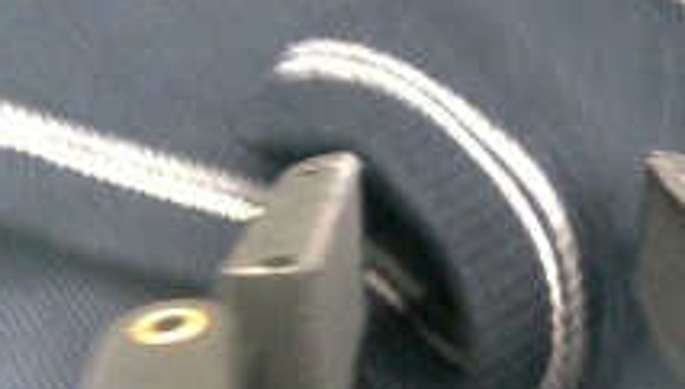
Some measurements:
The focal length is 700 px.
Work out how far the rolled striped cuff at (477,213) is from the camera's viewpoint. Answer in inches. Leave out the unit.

4.1

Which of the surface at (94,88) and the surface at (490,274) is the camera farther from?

surface at (94,88)

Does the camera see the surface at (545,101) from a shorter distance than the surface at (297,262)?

No.

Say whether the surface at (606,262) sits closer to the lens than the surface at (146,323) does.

No.

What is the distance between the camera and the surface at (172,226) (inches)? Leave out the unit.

5.0

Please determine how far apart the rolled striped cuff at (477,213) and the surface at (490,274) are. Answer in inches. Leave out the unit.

0.4

